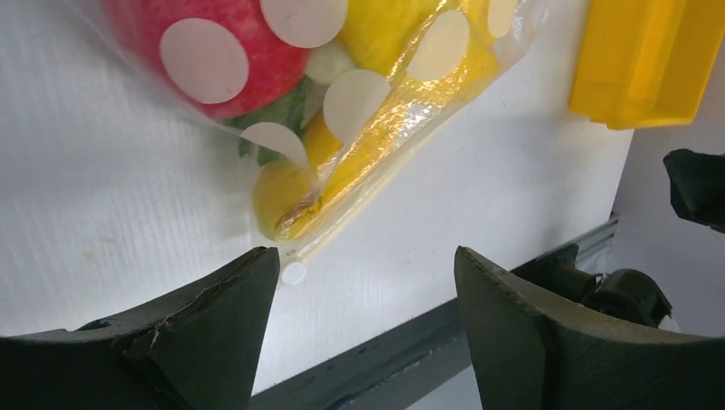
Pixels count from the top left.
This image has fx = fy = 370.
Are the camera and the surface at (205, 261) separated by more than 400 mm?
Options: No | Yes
No
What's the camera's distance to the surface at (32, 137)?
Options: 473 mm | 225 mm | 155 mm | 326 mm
155 mm
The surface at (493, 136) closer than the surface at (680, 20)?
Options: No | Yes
Yes
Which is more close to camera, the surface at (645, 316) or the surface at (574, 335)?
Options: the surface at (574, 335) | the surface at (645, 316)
the surface at (574, 335)
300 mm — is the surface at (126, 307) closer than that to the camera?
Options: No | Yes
Yes
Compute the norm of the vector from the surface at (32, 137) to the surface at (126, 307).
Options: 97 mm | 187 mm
97 mm
